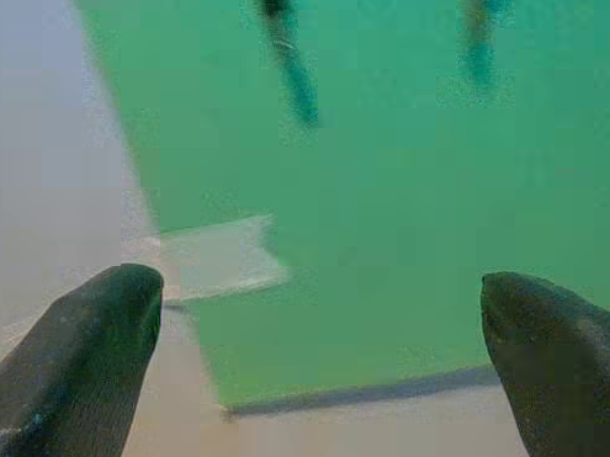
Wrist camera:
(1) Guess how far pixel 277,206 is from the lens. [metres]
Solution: 0.296 metres.
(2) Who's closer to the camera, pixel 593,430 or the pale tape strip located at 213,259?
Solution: Pixel 593,430.
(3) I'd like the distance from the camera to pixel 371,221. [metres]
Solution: 0.304 metres.
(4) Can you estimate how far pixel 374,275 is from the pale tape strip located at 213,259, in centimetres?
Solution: 10.1 centimetres.
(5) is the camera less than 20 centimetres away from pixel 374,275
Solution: Nope.
